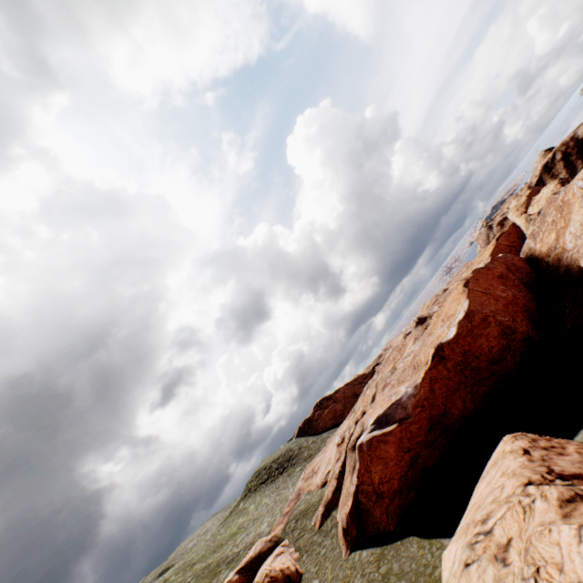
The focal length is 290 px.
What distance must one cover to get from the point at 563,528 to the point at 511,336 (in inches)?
894

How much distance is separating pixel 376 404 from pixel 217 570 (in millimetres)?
29908

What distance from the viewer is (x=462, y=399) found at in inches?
1024

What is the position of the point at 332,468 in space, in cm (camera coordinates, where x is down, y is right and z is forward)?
(2059, 482, 3388)

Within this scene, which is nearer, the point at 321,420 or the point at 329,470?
the point at 329,470

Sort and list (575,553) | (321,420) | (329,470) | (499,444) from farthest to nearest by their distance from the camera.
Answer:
(321,420) → (329,470) → (499,444) → (575,553)

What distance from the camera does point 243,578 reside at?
2731cm

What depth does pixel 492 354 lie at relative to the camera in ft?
87.9

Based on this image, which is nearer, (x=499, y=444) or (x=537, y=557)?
(x=537, y=557)

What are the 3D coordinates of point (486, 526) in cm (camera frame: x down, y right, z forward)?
(979, 813, 1212)

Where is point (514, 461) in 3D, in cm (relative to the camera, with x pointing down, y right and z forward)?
(866, 1135, 1486)

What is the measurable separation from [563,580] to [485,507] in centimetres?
558

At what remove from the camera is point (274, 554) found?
2744 cm

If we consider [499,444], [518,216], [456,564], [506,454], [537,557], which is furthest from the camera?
[518,216]

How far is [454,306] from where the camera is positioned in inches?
1228

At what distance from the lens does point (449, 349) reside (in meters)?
26.4

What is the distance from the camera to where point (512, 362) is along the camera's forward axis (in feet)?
90.1

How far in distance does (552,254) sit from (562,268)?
496 centimetres

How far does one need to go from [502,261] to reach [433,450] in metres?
28.1

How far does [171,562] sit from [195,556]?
2958cm

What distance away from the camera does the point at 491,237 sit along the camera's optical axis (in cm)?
6988

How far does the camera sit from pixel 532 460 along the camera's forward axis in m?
14.6

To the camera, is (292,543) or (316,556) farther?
(292,543)
